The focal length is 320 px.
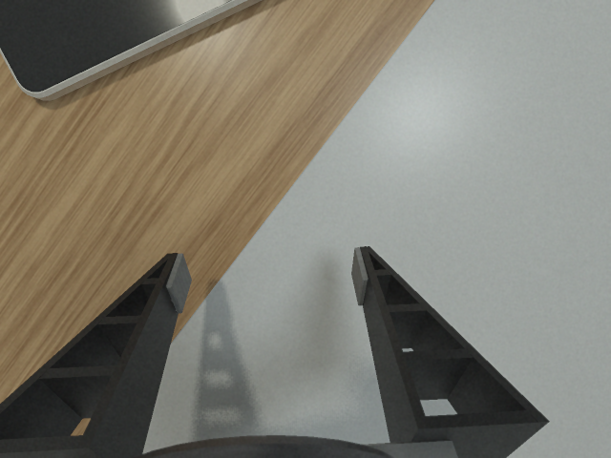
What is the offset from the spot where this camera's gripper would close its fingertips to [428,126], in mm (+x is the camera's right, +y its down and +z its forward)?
(77, -67, 22)

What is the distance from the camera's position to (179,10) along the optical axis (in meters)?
0.14

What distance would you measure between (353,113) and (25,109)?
15.9cm

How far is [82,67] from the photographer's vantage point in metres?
0.15

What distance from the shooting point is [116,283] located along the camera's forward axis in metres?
0.17

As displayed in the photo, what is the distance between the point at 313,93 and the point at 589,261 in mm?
171

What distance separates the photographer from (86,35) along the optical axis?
145 millimetres

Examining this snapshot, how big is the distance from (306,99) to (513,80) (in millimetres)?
104

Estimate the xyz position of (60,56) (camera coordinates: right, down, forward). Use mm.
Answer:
(-111, -78, 146)

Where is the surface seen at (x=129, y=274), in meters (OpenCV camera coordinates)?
(-0.090, 0.023, 0.166)

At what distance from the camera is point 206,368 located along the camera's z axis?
0.17 meters

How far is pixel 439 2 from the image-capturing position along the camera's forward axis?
0.513 feet

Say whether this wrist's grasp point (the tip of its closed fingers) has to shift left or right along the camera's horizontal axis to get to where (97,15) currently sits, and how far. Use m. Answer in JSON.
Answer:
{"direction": "left", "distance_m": 0.078}

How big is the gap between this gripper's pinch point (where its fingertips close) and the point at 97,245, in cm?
9.3

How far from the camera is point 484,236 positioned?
6.68 inches

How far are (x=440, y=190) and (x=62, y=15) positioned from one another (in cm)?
19.4

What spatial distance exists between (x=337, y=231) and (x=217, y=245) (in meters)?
0.06

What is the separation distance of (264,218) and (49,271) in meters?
0.11

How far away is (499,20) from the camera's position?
0.16m

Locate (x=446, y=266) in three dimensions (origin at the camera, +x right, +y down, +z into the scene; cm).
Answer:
(7.5, 2.0, 17.1)

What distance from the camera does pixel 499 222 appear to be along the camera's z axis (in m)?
0.17
